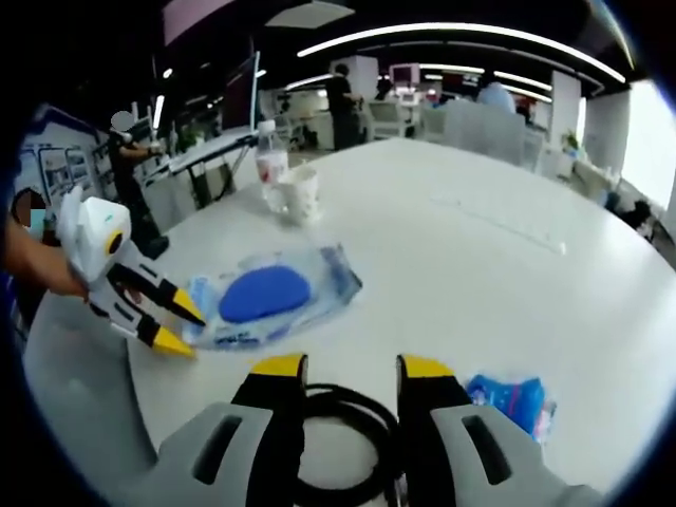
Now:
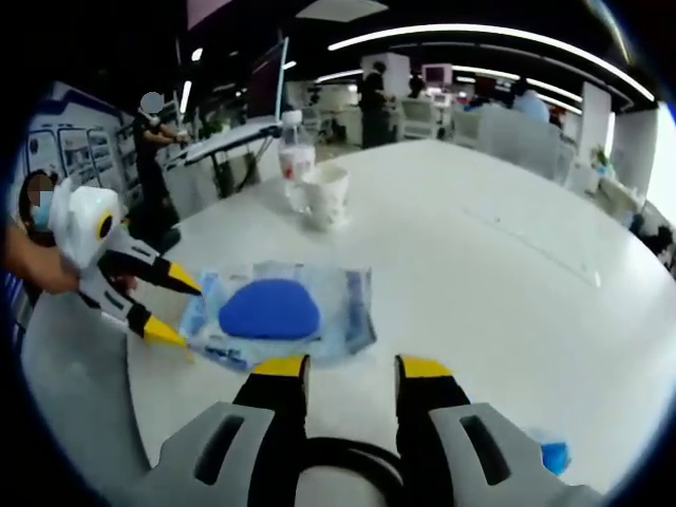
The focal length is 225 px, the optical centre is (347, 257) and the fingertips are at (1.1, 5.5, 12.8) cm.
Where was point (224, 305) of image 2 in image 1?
[222, 298]
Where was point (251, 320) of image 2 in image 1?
[249, 303]
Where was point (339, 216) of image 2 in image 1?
[313, 210]
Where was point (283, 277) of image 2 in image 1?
[270, 265]
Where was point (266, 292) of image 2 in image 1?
[258, 279]
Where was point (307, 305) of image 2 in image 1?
[297, 280]
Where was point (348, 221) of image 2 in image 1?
[321, 215]
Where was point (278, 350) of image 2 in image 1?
[277, 323]
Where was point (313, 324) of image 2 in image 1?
[305, 293]
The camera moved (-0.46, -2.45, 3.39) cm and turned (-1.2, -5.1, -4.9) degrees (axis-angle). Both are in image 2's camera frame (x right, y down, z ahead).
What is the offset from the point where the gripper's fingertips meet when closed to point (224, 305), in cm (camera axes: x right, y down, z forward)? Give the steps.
In image 1: (222, 298)
Lens distortion: too large to triangulate
Estimated depth: about 22.3 cm
Right of the camera: about -14.0 cm
Down from the camera: about 5.5 cm
Offset = (right, down, depth) - fingertips = (-14.0, 5.5, 22.3) - (1.1, 5.5, 12.8) = (-15.1, 0.0, 9.5) cm
If I closed now, would that point be between the fingertips? no
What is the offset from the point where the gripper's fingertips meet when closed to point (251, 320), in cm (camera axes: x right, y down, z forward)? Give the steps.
In image 1: (249, 303)
Lens distortion: too large to triangulate
Estimated depth: about 20.4 cm
Right of the camera: about -9.6 cm
Down from the camera: about 6.4 cm
Offset = (right, down, depth) - fingertips = (-9.6, 6.4, 20.4) - (1.1, 5.5, 12.8) = (-10.7, 0.9, 7.6) cm
If I closed now, would that point be between the fingertips? no
